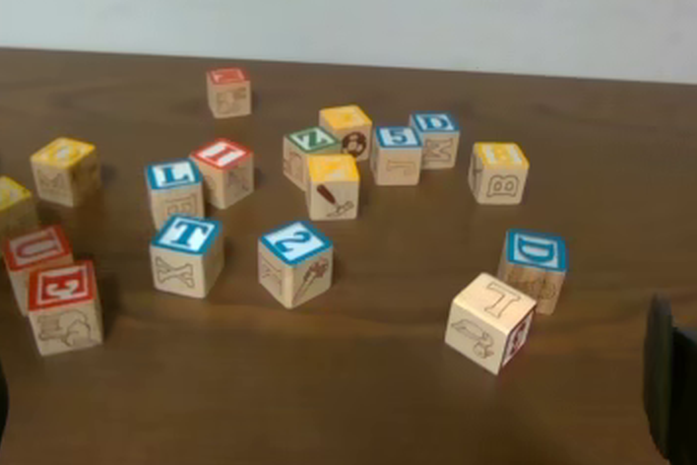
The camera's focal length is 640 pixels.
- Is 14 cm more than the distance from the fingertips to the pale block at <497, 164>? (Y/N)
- N
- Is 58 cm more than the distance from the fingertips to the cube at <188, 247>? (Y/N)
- Y
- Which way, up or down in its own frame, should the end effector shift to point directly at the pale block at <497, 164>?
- down
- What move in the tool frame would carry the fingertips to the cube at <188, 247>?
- left: 6.9 cm, down: 10.6 cm, forward: 21.1 cm
